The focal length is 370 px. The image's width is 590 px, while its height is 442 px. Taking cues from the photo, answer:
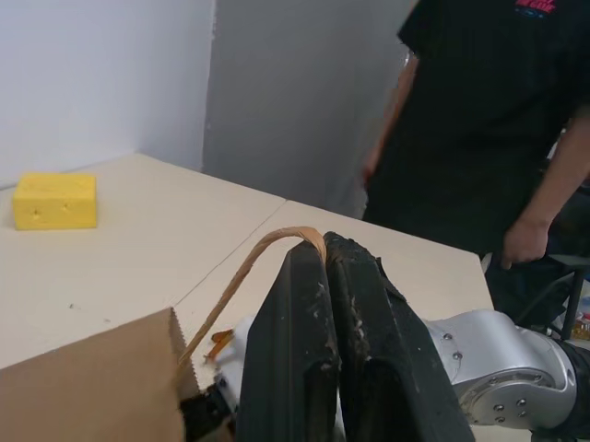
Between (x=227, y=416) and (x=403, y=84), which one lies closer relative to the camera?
(x=227, y=416)

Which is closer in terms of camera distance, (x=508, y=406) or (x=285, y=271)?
(x=285, y=271)

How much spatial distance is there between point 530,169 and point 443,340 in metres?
0.782

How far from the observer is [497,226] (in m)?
0.873

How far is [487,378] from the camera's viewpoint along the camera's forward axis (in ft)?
0.659

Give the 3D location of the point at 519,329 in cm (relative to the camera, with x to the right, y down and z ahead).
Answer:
(14.6, 6.9, 23.6)

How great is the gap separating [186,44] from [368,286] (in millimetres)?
947

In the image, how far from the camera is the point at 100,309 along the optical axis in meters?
0.385

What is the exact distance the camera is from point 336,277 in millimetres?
75

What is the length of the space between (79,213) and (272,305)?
1.731ft

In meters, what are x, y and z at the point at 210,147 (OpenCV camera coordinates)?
(-0.255, -0.230, 1.101)

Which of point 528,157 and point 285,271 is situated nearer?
point 285,271

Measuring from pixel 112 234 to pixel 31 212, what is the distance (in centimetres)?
10.1

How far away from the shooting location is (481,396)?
0.206 meters

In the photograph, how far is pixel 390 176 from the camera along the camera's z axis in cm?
91.2

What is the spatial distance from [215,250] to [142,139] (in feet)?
1.502

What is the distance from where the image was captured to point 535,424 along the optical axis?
0.222m

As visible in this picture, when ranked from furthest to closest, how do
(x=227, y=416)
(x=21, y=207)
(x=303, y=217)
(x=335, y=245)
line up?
(x=303, y=217)
(x=21, y=207)
(x=227, y=416)
(x=335, y=245)

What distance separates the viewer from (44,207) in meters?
0.482

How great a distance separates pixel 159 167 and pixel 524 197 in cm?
83.8

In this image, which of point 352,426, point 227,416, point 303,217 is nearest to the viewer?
point 352,426

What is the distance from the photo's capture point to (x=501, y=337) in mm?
216

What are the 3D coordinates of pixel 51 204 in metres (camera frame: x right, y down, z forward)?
(-0.327, -0.026, 0.484)
